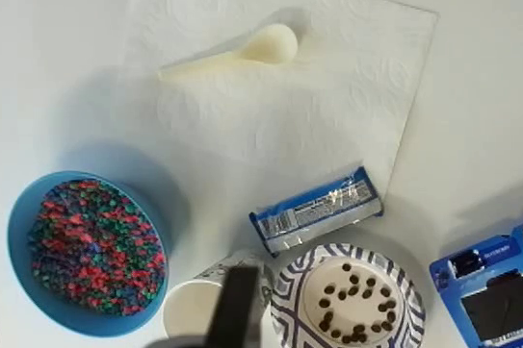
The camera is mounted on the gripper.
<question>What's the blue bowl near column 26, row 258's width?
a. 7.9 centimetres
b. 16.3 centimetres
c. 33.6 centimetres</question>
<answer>b</answer>
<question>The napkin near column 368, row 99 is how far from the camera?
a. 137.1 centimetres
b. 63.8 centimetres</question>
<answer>b</answer>
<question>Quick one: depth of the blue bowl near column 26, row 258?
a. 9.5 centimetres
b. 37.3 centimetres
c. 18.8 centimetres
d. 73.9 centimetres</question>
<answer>d</answer>
